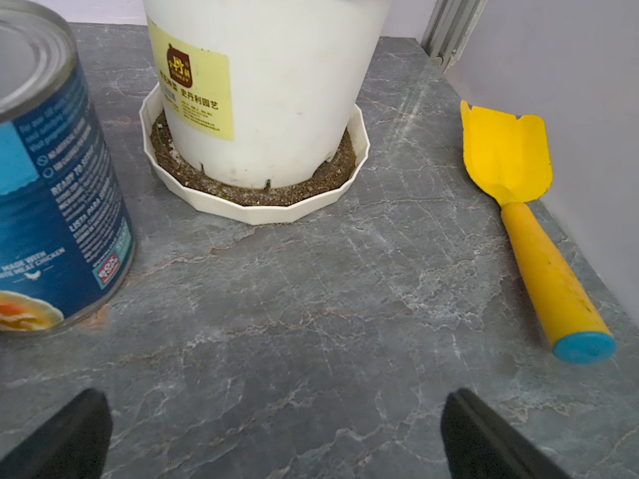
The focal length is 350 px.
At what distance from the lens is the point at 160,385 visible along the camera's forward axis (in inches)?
6.15

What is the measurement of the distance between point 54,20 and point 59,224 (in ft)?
0.241

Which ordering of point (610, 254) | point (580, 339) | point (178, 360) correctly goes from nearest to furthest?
point (178, 360)
point (580, 339)
point (610, 254)

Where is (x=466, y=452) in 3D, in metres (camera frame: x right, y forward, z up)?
(0.035, 0.095, -0.048)

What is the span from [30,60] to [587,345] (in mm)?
260

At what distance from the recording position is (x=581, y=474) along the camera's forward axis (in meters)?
0.180

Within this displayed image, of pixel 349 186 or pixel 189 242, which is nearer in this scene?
pixel 189 242

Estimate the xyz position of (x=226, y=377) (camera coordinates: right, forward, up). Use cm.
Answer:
(-4.5, 16.5, -5.9)

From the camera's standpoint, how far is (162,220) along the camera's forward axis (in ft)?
0.665

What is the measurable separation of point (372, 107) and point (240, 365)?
0.237m

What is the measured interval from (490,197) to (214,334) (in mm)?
216

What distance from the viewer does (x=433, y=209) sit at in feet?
0.840

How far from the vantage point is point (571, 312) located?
19.5 cm

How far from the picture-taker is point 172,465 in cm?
14.2

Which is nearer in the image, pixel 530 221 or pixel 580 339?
pixel 580 339

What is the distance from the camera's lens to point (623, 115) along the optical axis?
29.9 cm

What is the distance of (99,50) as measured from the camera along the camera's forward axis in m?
0.288

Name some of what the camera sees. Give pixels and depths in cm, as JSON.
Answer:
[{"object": "potted plant", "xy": [258, 69], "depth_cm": 16.1}, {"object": "yellow shovel", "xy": [530, 233], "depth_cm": 23.9}]
